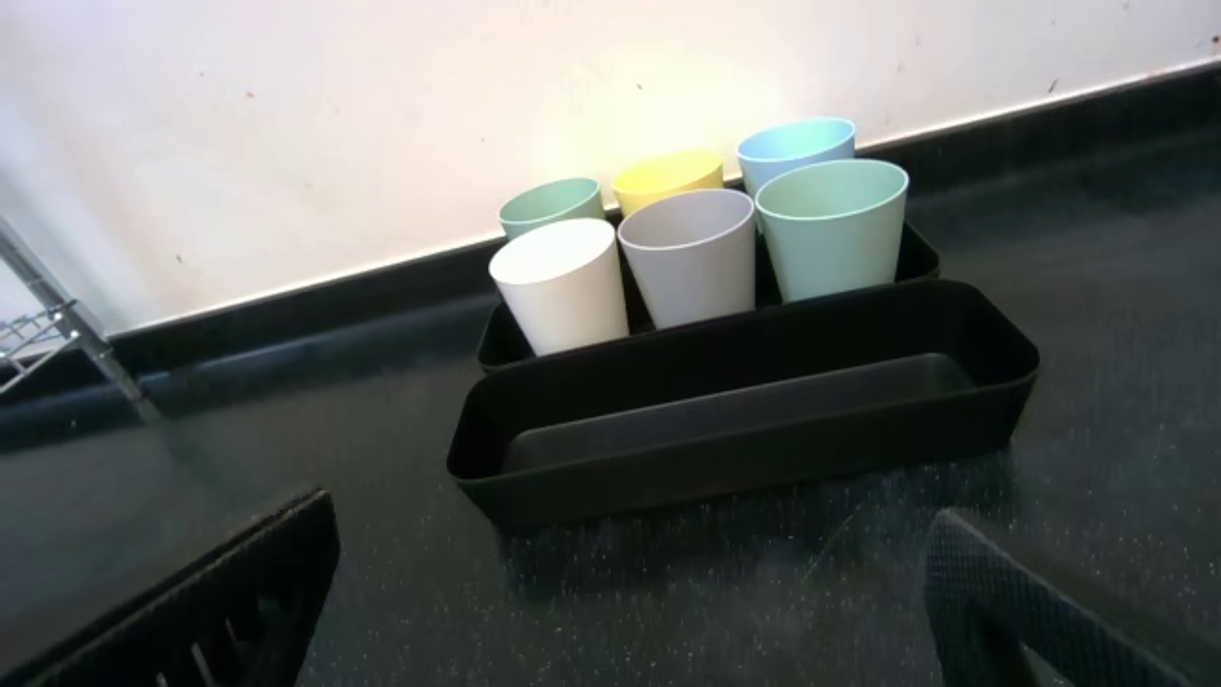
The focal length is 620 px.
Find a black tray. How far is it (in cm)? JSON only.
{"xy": [863, 380], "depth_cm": 32.0}
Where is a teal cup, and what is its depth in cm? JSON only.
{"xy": [821, 249], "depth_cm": 31.3}
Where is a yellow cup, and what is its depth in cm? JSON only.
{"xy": [672, 168], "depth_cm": 45.0}
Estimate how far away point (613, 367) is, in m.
0.338
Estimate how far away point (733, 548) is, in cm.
26.0
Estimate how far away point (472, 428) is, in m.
0.322
